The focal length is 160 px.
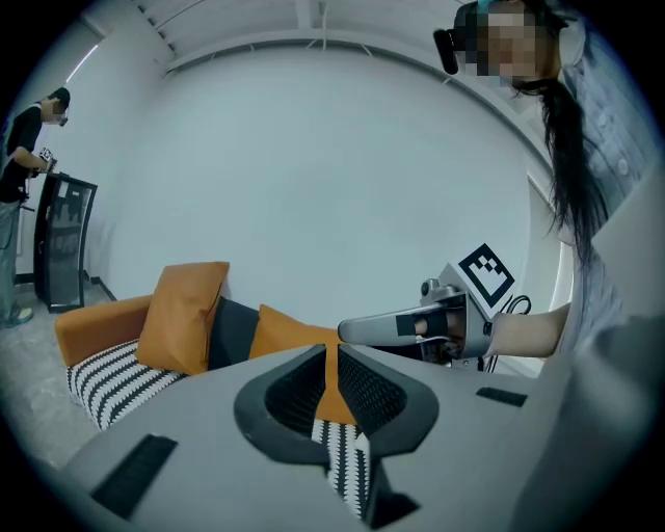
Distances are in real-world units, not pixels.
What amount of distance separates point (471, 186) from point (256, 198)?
119.3 cm

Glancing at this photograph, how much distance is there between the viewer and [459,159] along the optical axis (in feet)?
2.210

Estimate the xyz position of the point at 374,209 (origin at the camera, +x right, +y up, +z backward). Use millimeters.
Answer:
(193, 267, -688)

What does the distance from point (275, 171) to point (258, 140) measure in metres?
0.257

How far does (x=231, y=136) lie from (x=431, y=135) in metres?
1.180

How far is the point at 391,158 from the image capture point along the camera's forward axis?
67.5 cm

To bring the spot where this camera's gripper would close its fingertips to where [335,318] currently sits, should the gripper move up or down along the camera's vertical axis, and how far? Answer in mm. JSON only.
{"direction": "down", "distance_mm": 186}

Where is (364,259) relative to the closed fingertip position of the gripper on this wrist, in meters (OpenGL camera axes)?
(0.133, 0.089, -0.589)

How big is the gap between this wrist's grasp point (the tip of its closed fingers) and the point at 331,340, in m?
0.477

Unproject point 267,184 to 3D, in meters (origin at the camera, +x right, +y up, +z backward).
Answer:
(-0.319, 0.406, -0.686)

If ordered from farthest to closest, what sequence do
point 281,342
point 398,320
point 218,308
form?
point 218,308 > point 281,342 > point 398,320

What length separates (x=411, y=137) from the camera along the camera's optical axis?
66.7cm

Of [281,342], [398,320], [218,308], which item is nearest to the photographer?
[398,320]

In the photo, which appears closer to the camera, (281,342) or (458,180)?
(281,342)

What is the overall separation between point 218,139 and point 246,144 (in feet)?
0.791

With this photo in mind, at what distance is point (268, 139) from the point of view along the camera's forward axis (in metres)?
0.678

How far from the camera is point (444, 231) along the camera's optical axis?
2.277 ft

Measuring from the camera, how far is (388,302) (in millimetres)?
709

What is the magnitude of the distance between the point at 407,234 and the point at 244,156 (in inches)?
37.09

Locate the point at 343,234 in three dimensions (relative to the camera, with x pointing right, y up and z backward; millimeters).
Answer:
(47, 147, -693)

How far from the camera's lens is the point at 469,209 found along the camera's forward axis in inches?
27.16

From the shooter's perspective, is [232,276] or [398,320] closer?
[398,320]

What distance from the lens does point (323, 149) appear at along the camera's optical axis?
2.219 ft

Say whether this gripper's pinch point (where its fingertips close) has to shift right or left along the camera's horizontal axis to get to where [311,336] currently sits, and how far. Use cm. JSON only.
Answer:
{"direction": "left", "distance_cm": 8.5}

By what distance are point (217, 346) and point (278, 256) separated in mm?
518

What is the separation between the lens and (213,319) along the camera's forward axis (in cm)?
58.2
